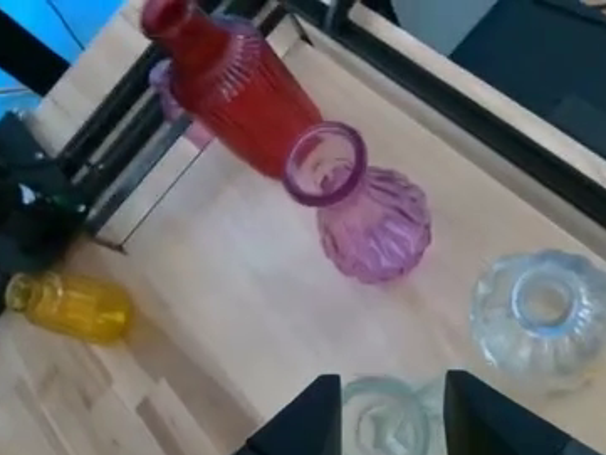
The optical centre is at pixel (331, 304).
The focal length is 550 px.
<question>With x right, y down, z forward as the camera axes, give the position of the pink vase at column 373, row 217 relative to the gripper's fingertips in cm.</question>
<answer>(0.4, -6.0, 15.2)</answer>
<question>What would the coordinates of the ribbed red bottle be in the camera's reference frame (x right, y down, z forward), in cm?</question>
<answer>(-5.4, -11.1, 27.8)</answer>
